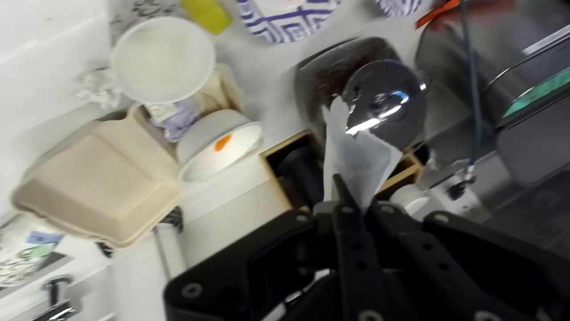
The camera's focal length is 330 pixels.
white napkin in frame - true
the spot at pixel 125,32 or the spot at pixel 383,73 farther away - the spot at pixel 383,73
